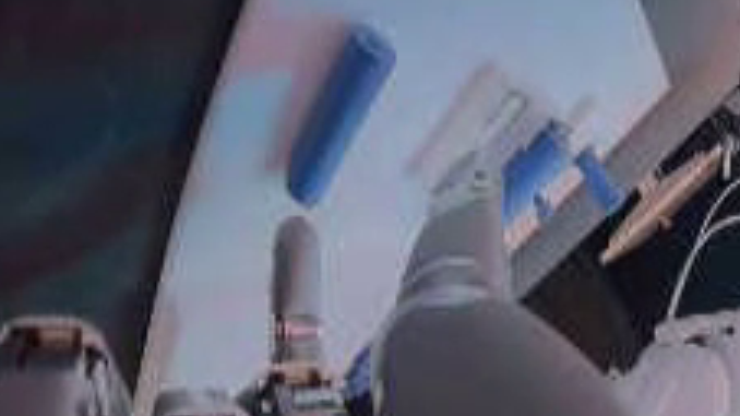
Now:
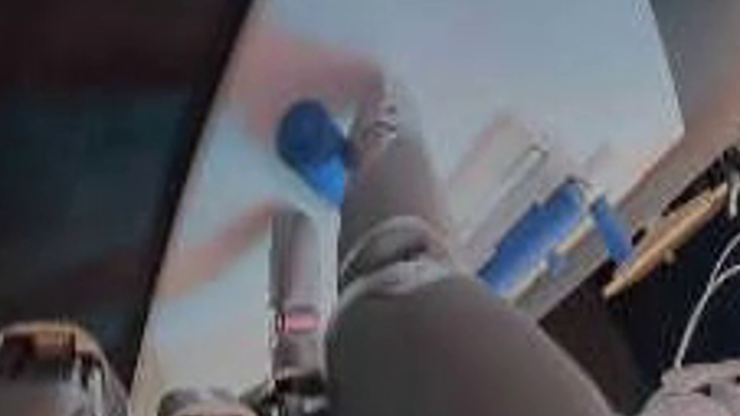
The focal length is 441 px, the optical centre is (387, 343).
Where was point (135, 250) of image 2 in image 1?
[156, 204]
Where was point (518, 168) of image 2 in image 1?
[501, 114]
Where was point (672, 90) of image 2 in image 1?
[653, 45]
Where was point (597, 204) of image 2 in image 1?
[584, 155]
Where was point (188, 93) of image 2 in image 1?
[205, 58]
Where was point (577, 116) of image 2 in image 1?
[559, 71]
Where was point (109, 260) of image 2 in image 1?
[132, 214]
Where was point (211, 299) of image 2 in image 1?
[223, 251]
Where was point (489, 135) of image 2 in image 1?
[474, 91]
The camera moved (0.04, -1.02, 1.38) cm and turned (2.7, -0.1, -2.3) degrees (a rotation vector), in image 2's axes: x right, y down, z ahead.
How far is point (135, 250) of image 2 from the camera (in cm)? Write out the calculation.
Match in image 1: (156, 204)
Lens distortion: too large to triangulate
Depth ≈ 10.8 cm
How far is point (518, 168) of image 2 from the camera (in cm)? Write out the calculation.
Match in image 1: (501, 114)
Lens distortion: too large to triangulate
Depth ≈ 16.4 cm
